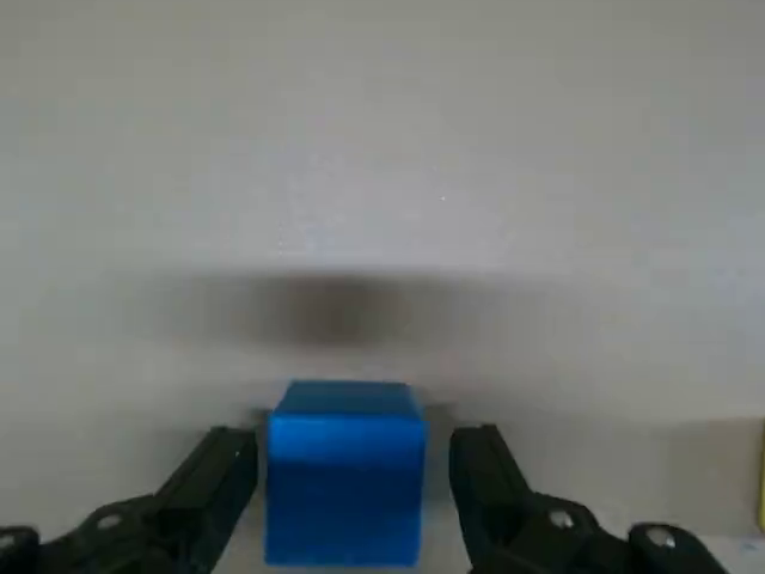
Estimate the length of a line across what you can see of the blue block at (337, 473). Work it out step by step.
Physical size: about 4.7 cm
Edges: (268, 472), (422, 475)
Apparent size = sqrt((422 - 268)^2 + (475 - 472)^2) = 154 px
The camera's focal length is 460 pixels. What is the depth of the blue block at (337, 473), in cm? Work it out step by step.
Distance = focal length * physical size / apparent size = 460 * 4.7 / 154 = 14.0 cm
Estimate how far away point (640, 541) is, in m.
0.085
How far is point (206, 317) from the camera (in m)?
0.184
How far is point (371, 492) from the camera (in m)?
0.141
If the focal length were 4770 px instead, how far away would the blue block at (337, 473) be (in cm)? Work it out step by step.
Distance = focal length * physical size / apparent size = 4770 * 4.7 / 154 = 145.6 cm
